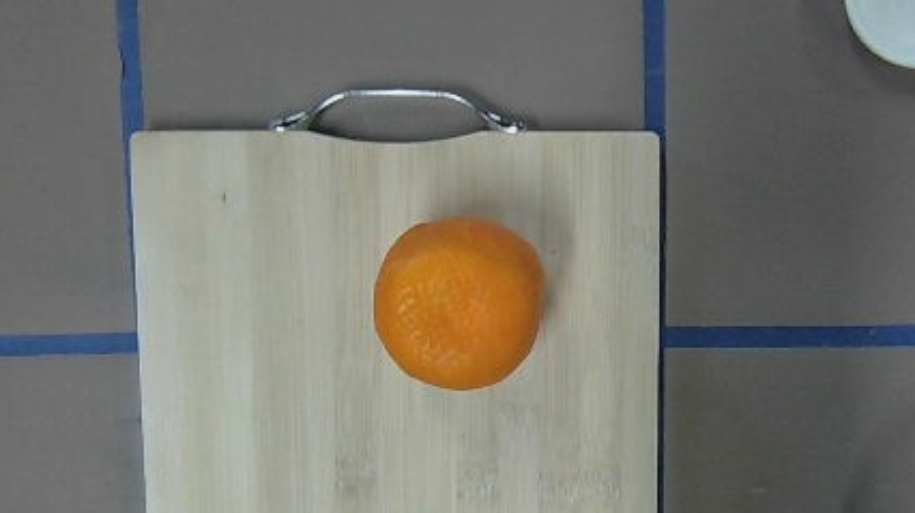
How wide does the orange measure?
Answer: 6.6 cm
